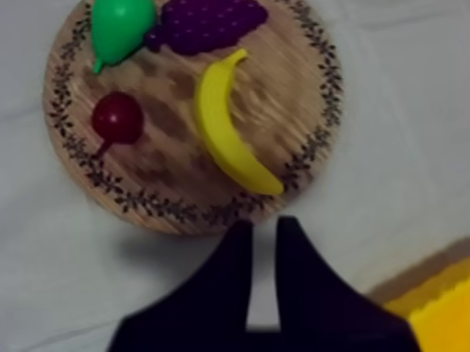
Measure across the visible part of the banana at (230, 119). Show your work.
True size ≈ 12.4 cm
Edge pixels: (215, 62), (249, 190)
Apparent size = √((249 - 215)² + (190 - 62)²) = 132 px
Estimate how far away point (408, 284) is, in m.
0.409
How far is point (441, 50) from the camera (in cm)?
46.9
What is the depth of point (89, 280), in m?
0.335
